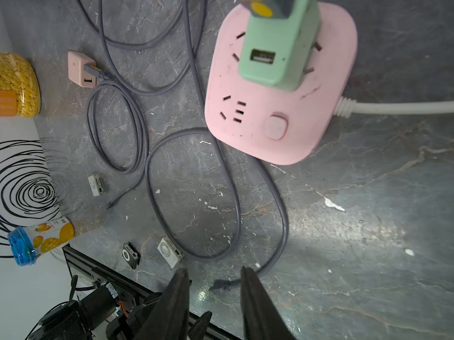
Which side of the fingers is the pink power strip @ [272, 123] on, and how far over? Tell me briefly. Maybe 4 centimeters to the right.
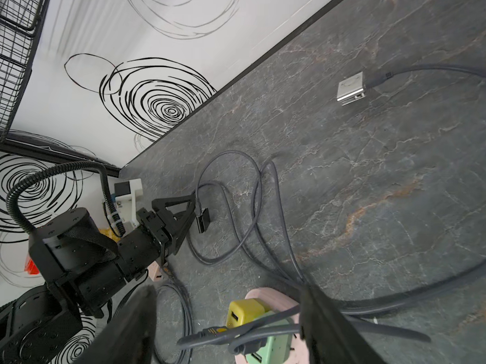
Which side of the fingers is the pink charger block @ [277, 301] on, and how far over? Tell me briefly. Maybe 6 centimeters to the right.
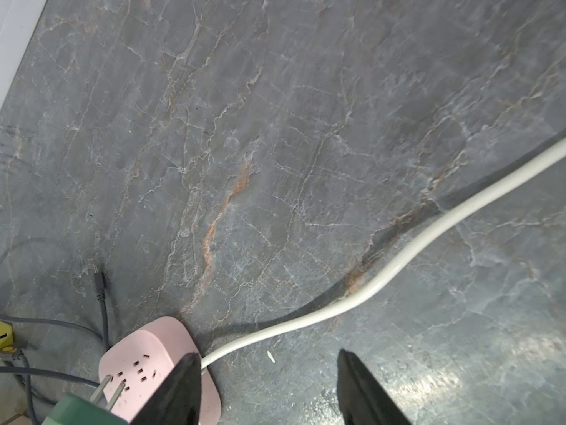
Which side of the fingers is the pink power strip @ [142, 358] on, and how far over? Tell me briefly. Maybe 10 centimeters to the left.
